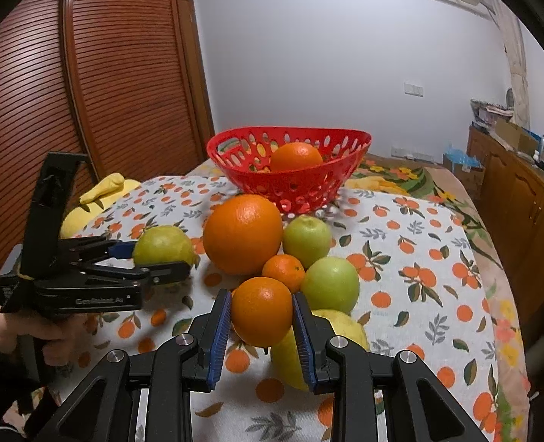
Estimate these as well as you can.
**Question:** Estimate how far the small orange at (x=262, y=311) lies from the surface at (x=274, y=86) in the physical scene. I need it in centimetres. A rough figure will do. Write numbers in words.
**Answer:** two hundred twenty-six centimetres

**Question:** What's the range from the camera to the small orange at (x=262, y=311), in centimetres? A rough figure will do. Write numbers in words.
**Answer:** ten centimetres

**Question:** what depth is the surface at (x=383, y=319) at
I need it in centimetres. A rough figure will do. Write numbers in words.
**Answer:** eighteen centimetres

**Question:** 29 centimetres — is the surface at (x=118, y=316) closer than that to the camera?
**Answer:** yes

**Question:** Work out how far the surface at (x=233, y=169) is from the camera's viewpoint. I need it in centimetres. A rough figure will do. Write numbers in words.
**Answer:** twenty-eight centimetres

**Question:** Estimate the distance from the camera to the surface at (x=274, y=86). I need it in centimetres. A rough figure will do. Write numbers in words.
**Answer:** one hundred ninety-four centimetres

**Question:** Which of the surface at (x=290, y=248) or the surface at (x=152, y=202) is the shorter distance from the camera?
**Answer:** the surface at (x=290, y=248)

